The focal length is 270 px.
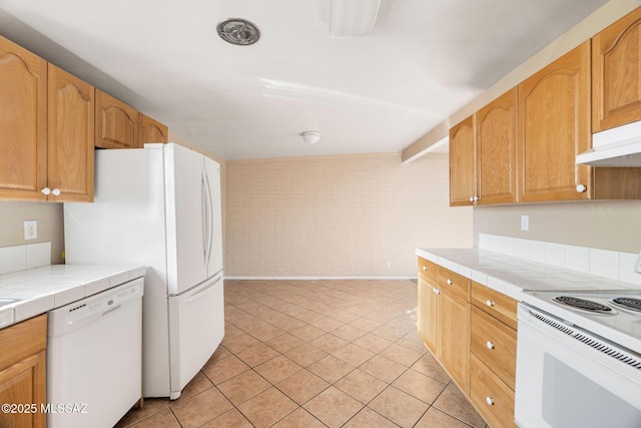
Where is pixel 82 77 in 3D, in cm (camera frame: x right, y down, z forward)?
(-179, -103, 201)

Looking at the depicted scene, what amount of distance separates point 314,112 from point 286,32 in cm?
129

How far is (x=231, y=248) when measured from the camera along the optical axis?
5219 millimetres

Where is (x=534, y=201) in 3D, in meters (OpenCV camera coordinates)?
(1.29, -0.07, 1.61)

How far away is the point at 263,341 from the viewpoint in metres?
2.69

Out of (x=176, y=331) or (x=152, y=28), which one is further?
(x=176, y=331)

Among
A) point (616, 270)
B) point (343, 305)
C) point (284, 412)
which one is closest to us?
point (616, 270)

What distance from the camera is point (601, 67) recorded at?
3.95 feet

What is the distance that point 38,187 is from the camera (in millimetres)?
1478

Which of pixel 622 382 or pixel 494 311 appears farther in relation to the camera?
pixel 494 311

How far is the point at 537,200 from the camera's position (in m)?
1.58

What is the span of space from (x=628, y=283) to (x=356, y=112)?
2.39m

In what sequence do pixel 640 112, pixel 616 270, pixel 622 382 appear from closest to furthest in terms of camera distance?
pixel 622 382 < pixel 640 112 < pixel 616 270

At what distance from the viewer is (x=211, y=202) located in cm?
229

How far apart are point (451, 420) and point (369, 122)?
9.34 feet

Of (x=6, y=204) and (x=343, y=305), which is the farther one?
(x=343, y=305)

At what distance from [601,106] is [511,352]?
1.23 metres

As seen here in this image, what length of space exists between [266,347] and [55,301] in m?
1.76

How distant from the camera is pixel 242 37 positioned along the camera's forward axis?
1563mm

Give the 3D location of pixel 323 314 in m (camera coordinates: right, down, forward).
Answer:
(0.03, 1.28, 3.39)

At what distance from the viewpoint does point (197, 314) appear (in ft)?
6.66

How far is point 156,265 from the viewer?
184 centimetres

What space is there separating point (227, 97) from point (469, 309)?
8.37ft
